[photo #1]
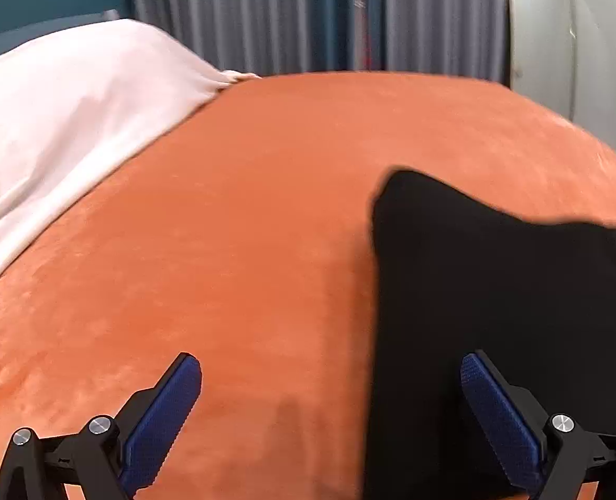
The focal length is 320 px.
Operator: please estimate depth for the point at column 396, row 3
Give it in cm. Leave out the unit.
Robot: 144.0
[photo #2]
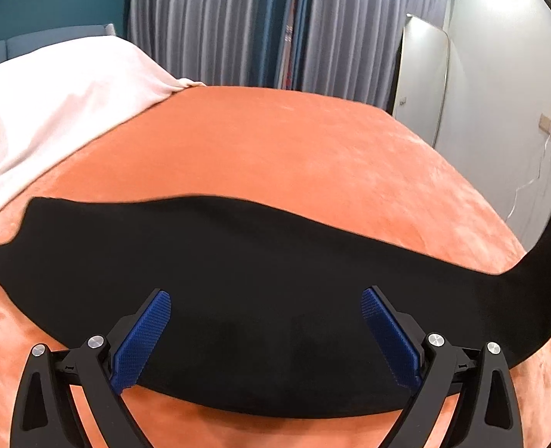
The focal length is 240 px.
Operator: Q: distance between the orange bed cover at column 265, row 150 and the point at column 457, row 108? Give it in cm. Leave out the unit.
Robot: 197.7
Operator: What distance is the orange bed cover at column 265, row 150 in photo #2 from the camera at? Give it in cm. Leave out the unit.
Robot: 50.3
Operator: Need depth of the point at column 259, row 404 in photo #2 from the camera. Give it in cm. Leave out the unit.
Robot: 14.0
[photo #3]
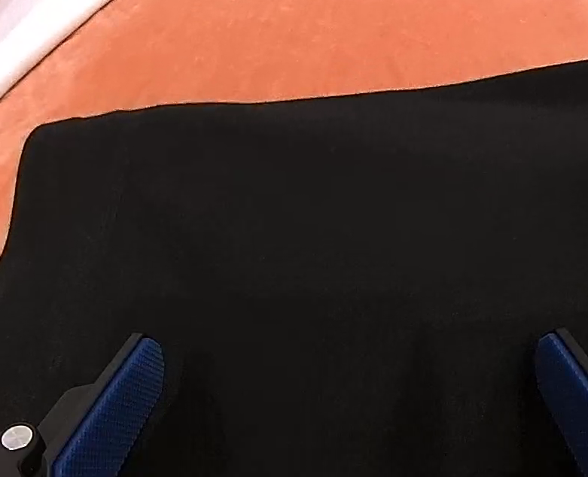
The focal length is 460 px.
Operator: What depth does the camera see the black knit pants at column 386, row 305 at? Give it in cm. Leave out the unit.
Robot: 12.6
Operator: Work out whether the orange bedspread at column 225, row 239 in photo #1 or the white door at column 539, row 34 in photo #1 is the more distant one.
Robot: white door
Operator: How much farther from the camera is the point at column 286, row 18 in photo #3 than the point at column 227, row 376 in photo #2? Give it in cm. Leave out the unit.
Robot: 16.4
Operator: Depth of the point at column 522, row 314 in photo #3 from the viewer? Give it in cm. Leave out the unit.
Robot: 11.6
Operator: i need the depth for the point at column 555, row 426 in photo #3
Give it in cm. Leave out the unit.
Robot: 10.0
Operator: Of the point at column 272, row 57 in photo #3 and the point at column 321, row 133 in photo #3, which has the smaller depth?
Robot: point at column 321, row 133 in photo #3
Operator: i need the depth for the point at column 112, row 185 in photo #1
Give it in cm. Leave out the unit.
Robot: 48.1
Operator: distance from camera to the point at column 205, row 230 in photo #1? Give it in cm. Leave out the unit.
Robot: 32.6
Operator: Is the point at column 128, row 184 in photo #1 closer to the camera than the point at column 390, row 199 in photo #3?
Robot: no
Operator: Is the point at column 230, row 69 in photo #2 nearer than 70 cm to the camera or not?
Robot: no
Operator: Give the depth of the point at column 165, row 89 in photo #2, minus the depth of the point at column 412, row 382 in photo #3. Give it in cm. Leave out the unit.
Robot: 84.3
